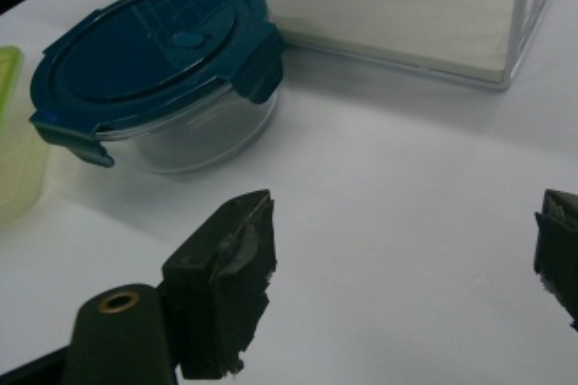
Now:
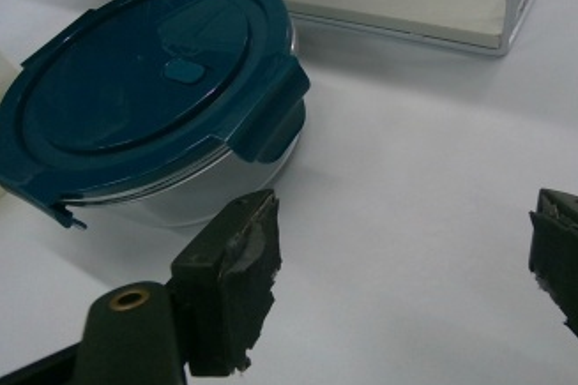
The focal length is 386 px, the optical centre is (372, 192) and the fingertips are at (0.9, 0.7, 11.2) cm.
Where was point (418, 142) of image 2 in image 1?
[418, 165]
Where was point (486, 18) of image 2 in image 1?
[489, 55]
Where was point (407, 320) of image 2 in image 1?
[407, 327]
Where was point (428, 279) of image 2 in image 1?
[429, 288]
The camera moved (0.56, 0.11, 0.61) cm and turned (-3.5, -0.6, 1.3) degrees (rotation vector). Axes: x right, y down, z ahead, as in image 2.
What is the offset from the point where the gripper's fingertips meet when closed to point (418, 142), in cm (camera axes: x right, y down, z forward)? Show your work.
In image 1: (418, 165)
Lens distortion: small
Without the rotation = (418, 165) rotated by (3.5, 0.6, -1.3) degrees = (422, 140)
Shift in x = 422 - 418 = 4 px, too small to triangulate
Depth by eye: about 21.9 cm
Right of the camera = (x - centre x) * depth / focal length = (418 - 372) * 21.9 / 386 = 2.6 cm
Down from the camera = (y - centre y) * depth / focal length = (142 - 192) * 21.9 / 386 = -2.8 cm
Offset = (right, down, depth) - fingertips = (2.6, -2.8, 21.9) - (0.9, 0.7, 11.2) = (1.7, -3.5, 10.7) cm
Would the fingertips close on that exact spot? no
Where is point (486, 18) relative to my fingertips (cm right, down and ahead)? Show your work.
In image 1: (489, 55)
Lens distortion: small
Without the rotation = (489, 55) rotated by (3.5, 0.6, -1.3) degrees = (493, 25)
Shift in x = 493 - 486 = 7 px, too small to triangulate
Depth by eye: about 23.9 cm
Right of the camera: about 7.2 cm
Down from the camera: about -10.9 cm
Offset = (right, down, depth) - fingertips = (7.2, -10.9, 23.9) - (0.9, 0.7, 11.2) = (6.3, -11.6, 12.7) cm
Would the fingertips close on that exact spot? no
